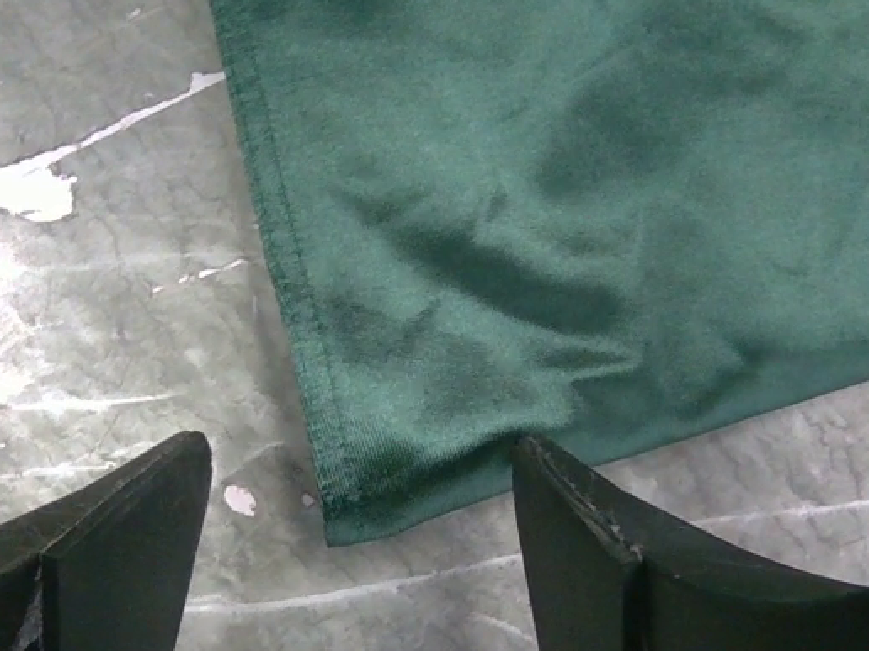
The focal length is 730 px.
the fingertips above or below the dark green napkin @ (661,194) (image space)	Below.
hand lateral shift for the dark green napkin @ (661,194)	Right: 2.8 inches.
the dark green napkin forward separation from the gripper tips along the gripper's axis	2.5 inches.
